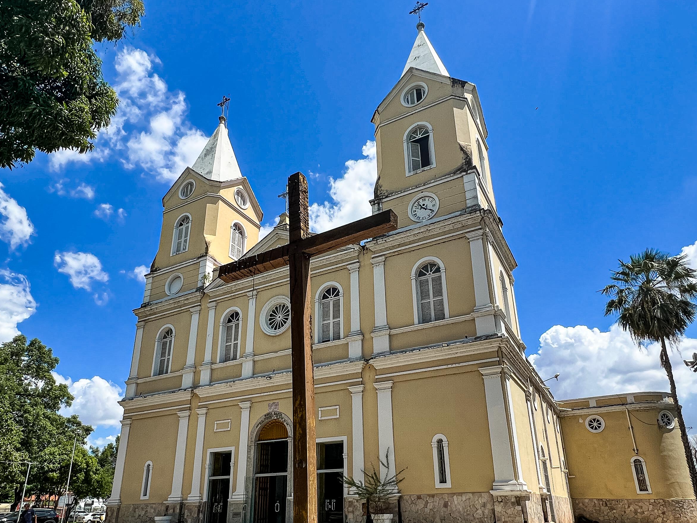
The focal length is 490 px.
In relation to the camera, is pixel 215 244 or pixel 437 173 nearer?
pixel 437 173

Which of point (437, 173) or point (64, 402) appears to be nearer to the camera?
point (437, 173)

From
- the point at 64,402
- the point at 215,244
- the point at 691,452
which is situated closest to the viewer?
the point at 691,452

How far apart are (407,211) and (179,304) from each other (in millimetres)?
10473

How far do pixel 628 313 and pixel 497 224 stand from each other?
534 centimetres

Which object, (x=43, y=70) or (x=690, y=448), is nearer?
(x=43, y=70)

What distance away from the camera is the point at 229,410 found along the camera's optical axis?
1717cm

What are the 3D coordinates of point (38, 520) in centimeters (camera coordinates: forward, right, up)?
(2902, -1963, -1646)

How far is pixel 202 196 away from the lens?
22.8 metres

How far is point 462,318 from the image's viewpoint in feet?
46.7

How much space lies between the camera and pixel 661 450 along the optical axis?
68.0 ft

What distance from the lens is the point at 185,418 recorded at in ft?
59.1

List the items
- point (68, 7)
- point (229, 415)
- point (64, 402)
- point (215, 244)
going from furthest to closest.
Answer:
point (64, 402) > point (215, 244) > point (229, 415) > point (68, 7)

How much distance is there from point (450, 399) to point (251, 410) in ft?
23.7

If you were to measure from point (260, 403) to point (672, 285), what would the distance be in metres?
14.5

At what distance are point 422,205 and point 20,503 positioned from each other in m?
40.1

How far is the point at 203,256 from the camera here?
2129 centimetres

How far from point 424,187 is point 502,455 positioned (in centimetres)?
918

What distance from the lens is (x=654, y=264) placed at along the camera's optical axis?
649 inches

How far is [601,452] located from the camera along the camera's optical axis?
2187cm

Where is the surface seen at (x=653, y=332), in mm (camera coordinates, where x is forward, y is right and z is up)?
(15527, 9969, -2379)

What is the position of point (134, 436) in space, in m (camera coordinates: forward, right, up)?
(19.13, -8.70, -7.20)

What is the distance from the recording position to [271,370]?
17037mm
